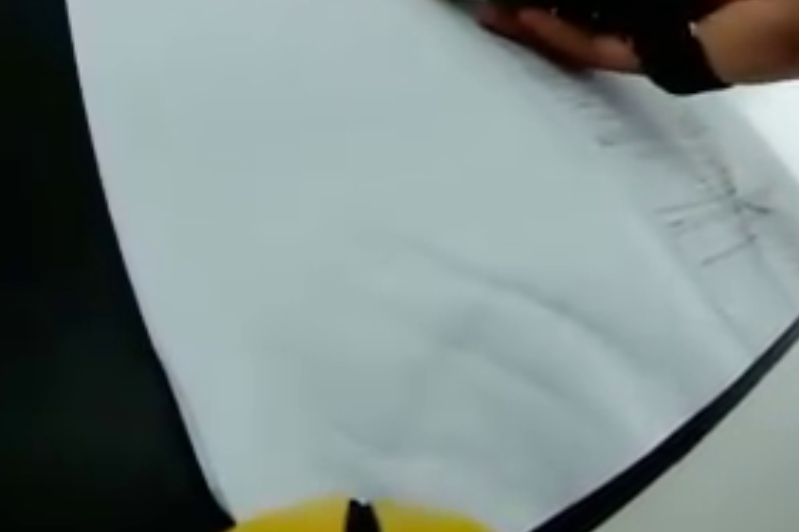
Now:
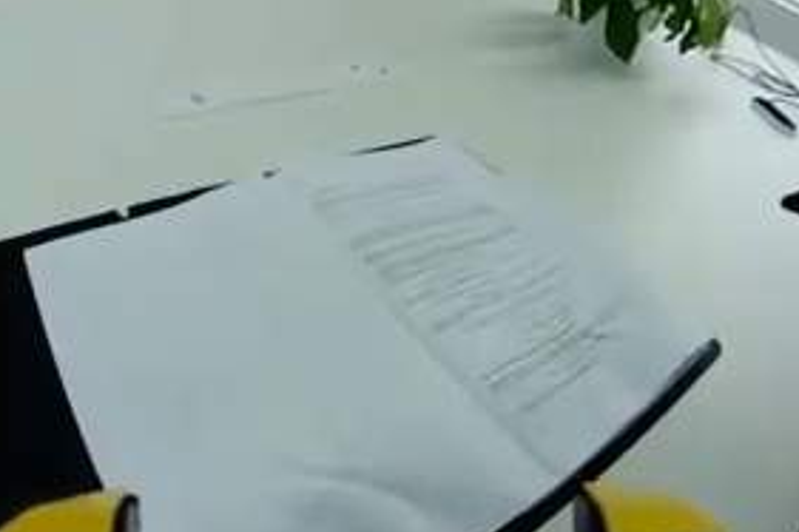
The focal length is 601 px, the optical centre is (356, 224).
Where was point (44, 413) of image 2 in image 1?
[43, 130]
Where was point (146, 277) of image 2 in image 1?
[225, 0]
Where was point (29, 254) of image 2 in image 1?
out of view
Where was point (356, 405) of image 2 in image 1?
[517, 202]
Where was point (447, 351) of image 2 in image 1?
[614, 171]
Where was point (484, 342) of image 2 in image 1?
[651, 175]
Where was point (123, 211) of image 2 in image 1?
out of view
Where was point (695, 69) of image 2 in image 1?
hidden
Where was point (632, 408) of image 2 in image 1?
out of view
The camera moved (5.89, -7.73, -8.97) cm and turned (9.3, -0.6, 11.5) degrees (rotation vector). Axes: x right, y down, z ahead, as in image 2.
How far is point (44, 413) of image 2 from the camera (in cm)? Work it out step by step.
Same point in image 1: (43, 130)
Lens distortion: too large to triangulate
Depth ≈ 26.2 cm
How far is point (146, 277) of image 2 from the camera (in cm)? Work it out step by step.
Same point in image 1: (225, 0)
Lens distortion: too large to triangulate
Depth ≈ 35.1 cm
